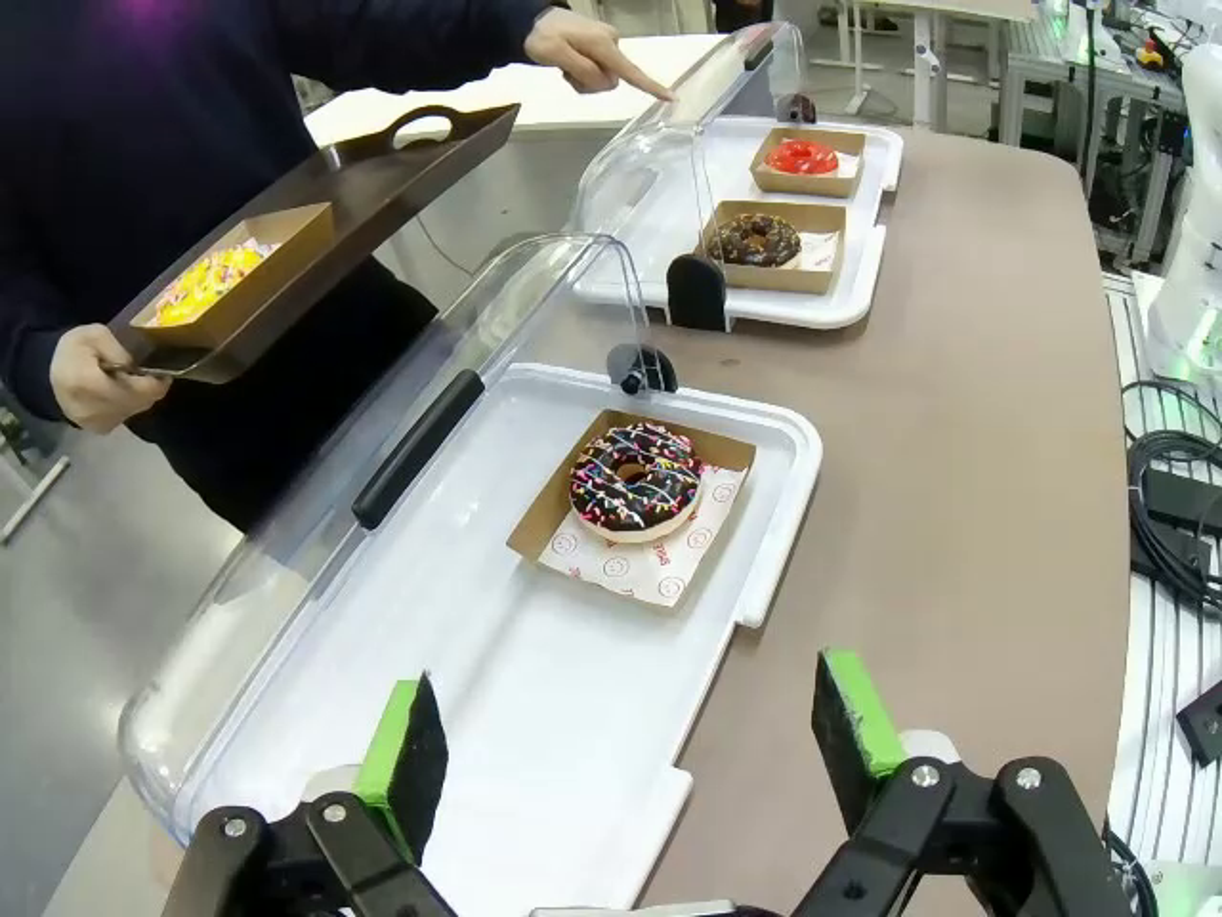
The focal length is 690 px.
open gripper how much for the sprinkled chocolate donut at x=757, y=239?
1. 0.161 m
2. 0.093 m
2
